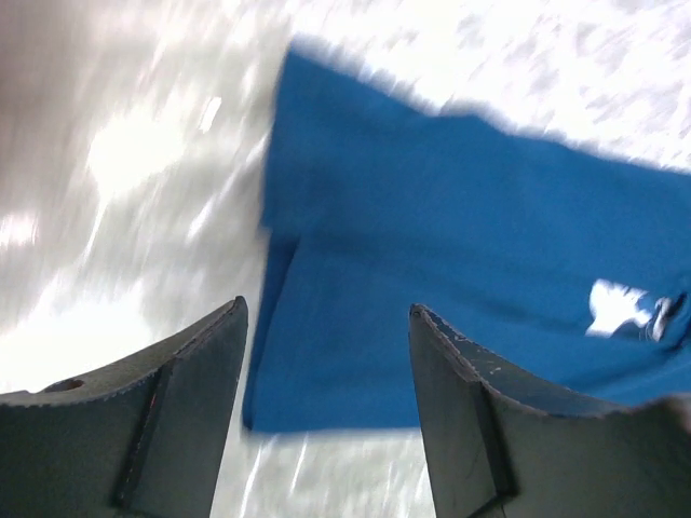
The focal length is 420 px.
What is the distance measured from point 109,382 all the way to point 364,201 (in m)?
0.200

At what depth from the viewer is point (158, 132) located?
217 mm

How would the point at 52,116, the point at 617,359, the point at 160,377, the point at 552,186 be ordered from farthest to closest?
1. the point at 617,359
2. the point at 552,186
3. the point at 52,116
4. the point at 160,377

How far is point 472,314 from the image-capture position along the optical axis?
0.302 metres

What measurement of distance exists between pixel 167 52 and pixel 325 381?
0.683 ft

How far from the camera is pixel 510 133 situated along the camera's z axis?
29.5cm

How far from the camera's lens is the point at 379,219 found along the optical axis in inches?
10.43

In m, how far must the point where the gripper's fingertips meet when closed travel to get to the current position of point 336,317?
0.118

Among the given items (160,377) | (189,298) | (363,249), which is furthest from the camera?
(363,249)

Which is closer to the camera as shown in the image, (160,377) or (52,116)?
(160,377)

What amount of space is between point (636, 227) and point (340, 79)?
279 mm

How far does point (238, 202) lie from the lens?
238 mm

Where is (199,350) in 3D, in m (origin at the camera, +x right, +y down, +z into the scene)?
(-0.035, 0.021, 0.102)

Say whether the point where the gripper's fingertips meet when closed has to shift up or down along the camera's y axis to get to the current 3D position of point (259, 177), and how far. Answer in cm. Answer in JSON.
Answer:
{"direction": "up", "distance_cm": 6.5}

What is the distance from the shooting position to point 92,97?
20.4 cm

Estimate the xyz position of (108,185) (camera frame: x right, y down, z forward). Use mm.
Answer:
(-120, -39, 213)

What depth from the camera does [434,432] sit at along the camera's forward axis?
10.8 cm

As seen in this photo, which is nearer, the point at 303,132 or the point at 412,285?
the point at 303,132

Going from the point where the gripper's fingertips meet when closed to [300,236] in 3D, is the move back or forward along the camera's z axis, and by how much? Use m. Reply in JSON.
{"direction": "forward", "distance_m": 0.103}

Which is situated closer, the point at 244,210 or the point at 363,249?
the point at 244,210

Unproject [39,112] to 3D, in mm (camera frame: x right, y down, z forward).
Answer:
(-144, -70, 197)

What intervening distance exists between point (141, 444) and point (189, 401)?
0.021 meters

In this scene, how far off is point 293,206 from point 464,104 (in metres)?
0.135

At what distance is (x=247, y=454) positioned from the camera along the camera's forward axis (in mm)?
267

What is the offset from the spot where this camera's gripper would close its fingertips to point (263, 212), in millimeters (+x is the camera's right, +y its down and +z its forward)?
(-40, -46, 95)

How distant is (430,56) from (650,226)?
246 mm

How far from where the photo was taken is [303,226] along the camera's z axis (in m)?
0.252
